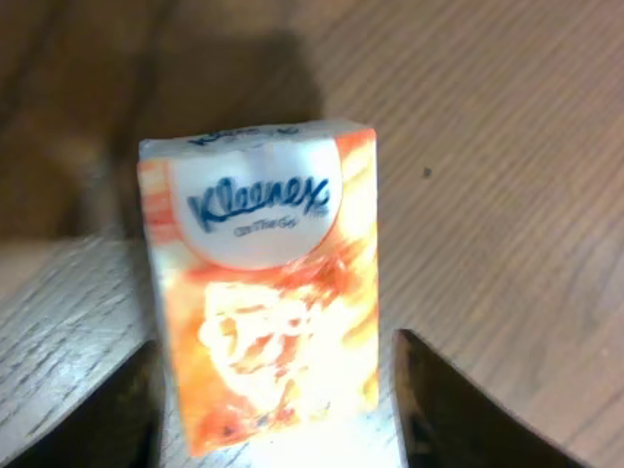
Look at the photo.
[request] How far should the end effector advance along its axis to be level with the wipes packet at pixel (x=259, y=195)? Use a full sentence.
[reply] The along-axis distance from the fingertips to the wipes packet at pixel (x=259, y=195) works out to 0.012 metres.
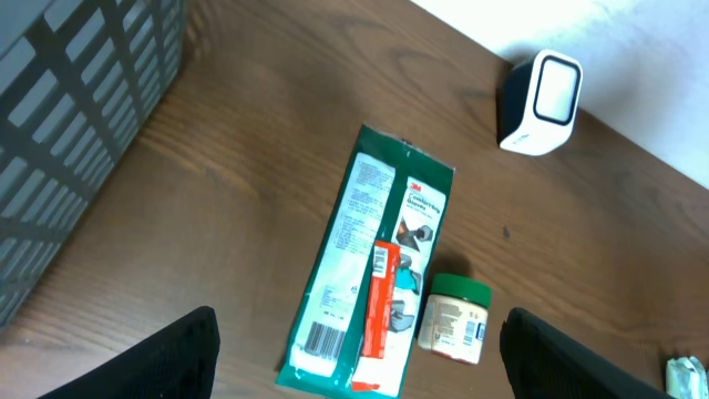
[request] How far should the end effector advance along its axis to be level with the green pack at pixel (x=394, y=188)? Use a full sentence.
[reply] The along-axis distance from the fingertips to the green pack at pixel (x=394, y=188) works out to 0.323 metres.
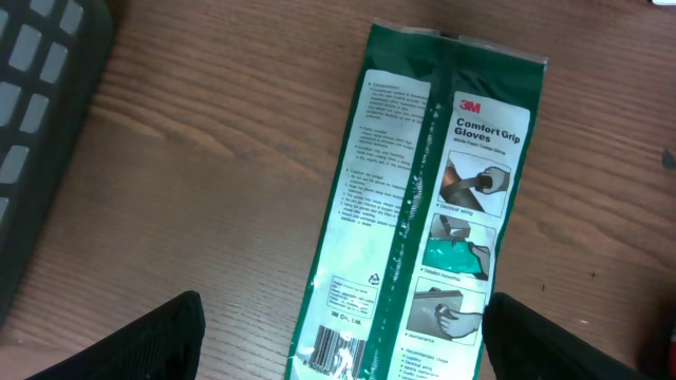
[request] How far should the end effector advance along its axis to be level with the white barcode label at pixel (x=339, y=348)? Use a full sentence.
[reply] The along-axis distance from the fingertips to the white barcode label at pixel (x=339, y=348) works out to 0.100 metres.
